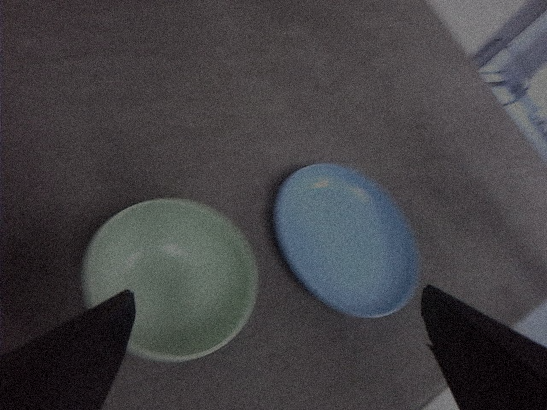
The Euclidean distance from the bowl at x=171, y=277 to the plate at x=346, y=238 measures 22.4 cm.
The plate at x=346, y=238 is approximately 20.0 cm in width.
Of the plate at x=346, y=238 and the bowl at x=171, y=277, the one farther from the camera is the plate.
